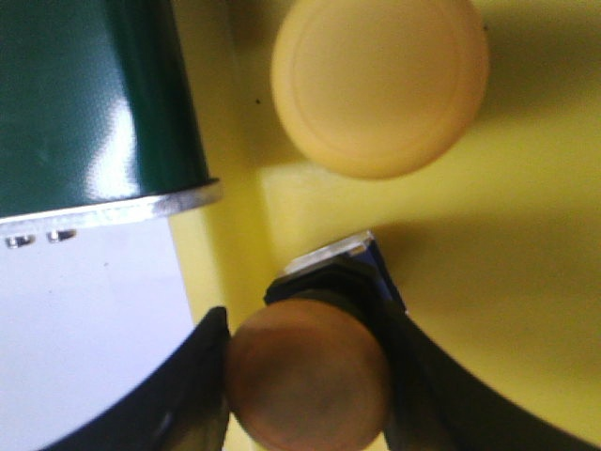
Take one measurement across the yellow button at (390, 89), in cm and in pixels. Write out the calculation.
Real size ≈ 3.8 cm
Endpoints: (272, 89), (485, 89)
Size in the image = 485 - 272 = 213 px
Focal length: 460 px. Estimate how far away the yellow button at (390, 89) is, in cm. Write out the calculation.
Depth = focal length × real size / size in the image = 460 × 3.8 / 213 = 8.2 cm
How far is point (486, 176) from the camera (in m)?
0.154
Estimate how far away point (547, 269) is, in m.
0.157
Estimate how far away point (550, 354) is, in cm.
16.3
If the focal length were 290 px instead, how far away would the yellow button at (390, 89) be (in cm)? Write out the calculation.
Depth = focal length × real size / size in the image = 290 × 3.8 / 213 = 5.2 cm
